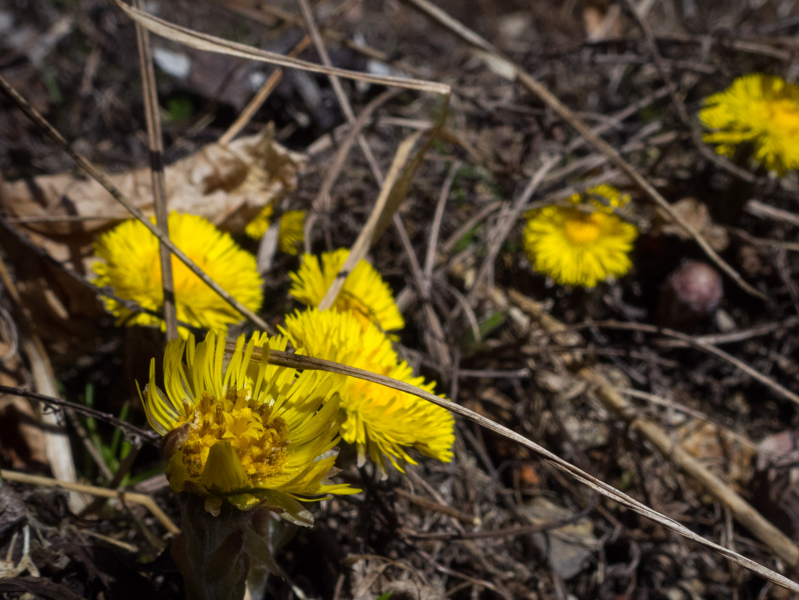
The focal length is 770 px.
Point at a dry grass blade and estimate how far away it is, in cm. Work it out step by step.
Position in the image: (383, 204)
Opposite edges: (323, 308), (436, 127)
Span in the image = √((436 - 323)² + (308 - 127)²) = 213 px
Physical span ≈ 4.0 cm
Depth = focal length × physical span / span in the image = 770 × 4.0 / 213 = 14.5 cm
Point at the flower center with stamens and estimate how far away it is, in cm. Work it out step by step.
Position in the image: (235, 431)
Opposite edges: (183, 415), (287, 445)
Span in the image = √((287 - 183)² + (445 - 415)²) = 108 px
Physical span ≈ 1.3 cm
Depth = focal length × physical span / span in the image = 770 × 1.3 / 108 = 9.3 cm
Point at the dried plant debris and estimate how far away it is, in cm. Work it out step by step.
Position in the image: (187, 188)
Opposite edges: (8, 210), (302, 168)
Span in the image = √((302 - 8)² + (210 - 168)²) = 297 px
Physical span ≈ 6.1 cm
Depth = focal length × physical span / span in the image = 770 × 6.1 / 297 = 15.8 cm
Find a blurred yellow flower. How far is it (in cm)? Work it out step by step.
Position in the image: (244, 425)
Opposite edges: (152, 368), (354, 491)
Span in the image = √((354 - 152)² + (491 - 368)²) = 237 px
Physical span ≈ 2.8 cm
Depth = focal length × physical span / span in the image = 770 × 2.8 / 237 = 9.1 cm
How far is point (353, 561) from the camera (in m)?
0.125
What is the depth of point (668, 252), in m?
0.190
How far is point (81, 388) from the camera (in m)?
0.156
